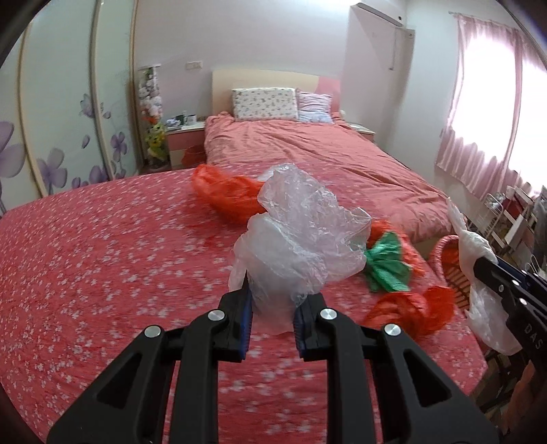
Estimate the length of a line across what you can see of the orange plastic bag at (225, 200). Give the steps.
Actual size ≈ 6.5 cm
Edge pixels: (221, 216), (234, 175)
Apparent size = sqrt((234 - 221)^2 + (216 - 175)^2) = 43 px
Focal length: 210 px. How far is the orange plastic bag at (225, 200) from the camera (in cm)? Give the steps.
Depth = focal length * actual size / apparent size = 210 * 6.5 / 43 = 31.7 cm
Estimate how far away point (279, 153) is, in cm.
125.5
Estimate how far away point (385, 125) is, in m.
2.65
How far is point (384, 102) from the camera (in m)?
2.40
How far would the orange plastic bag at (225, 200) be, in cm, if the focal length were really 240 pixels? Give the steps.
Depth = focal length * actual size / apparent size = 240 * 6.5 / 43 = 36.3 cm
